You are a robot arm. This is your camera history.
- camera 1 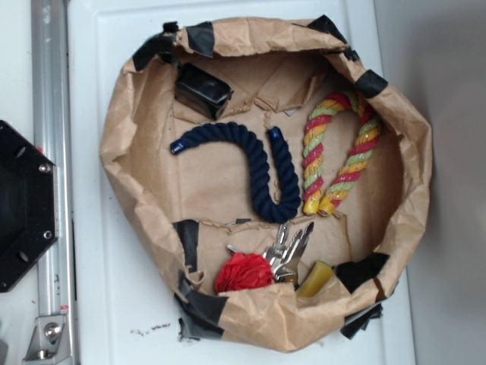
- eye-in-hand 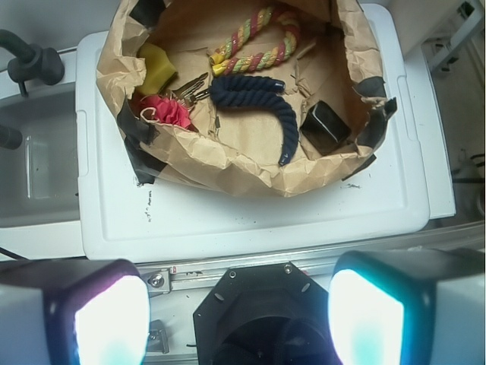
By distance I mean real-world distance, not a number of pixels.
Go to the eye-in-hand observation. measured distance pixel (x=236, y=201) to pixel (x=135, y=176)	5 inches
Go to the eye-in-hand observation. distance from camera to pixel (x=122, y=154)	12 inches
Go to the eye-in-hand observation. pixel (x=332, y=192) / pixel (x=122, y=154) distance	10 inches
